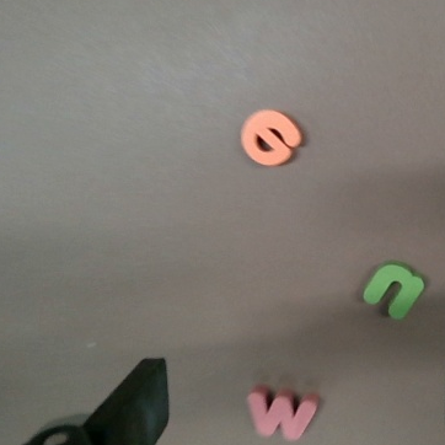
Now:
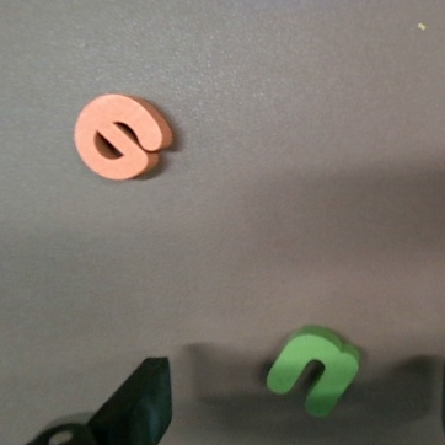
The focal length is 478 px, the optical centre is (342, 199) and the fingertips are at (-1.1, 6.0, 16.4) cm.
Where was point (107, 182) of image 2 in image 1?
[259, 167]
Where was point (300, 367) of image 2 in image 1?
[386, 286]
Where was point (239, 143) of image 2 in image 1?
[345, 142]
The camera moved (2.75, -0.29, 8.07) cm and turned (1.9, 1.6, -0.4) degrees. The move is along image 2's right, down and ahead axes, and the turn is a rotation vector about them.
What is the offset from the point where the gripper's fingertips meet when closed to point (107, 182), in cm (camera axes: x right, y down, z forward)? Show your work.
Same point in image 1: (259, 167)
Lens distortion: small
With the camera's turn undone = (259, 167) rotated by (-1.9, -1.6, 0.4) degrees = (246, 182)
Shift in x = 246 − 107 = 139 px
Pixels from centre = 246 − 342 = -96 px
Depth = (focal length × move right − pixels from centre × move ahead) / shift = (478 × 2.75 − (-96) × 8.07) / 139 = (1314.5 − (-774.72)) / 139 = 2089.22 / 139 = 15.0 cm
Right of the camera = (x − centre x) × depth / focal length = (107 − 342) × 15.0 / 478 = -7.4 cm
Down from the camera = (y − centre y) × depth / focal length = (182 − 199) × 15.0 / 478 = -0.5 cm
From the fingertips = (right, down, depth) − fingertips = (-7.4, -0.5, 15.0) − (-1.1, 6.0, 16.4) = (-6.3, -6.5, -1.4) cm
Would the fingertips close on that exact spot? no
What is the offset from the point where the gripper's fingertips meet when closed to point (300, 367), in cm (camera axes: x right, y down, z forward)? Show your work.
Same point in image 1: (386, 286)
Lens distortion: small
With the camera's turn undone = (386, 286) rotated by (-1.9, -1.6, 0.4) degrees = (372, 303)
Shift in x = 372 − 300 = 72 px
Pixels from centre = 372 − 342 = 30 px
Depth = (focal length × move right − pixels from centre × move ahead) / shift = (478 × 2.75 − 30 × 8.07) / 72 = (1314.5 − 242.1) / 72 = 1072.4 / 72 = 14.9 cm
Right of the camera = (x − centre x) × depth / focal length = (300 − 342) × 14.9 / 478 = -1.3 cm
Down from the camera = (y − centre y) × depth / focal length = (367 − 199) × 14.9 / 478 = 5.2 cm
From the fingertips = (right, down, depth) − fingertips = (-1.3, 5.2, 14.9) − (-1.1, 6.0, 16.4) = (-0.2, -0.8, -1.5) cm
Would the fingertips close on that exact spot? yes
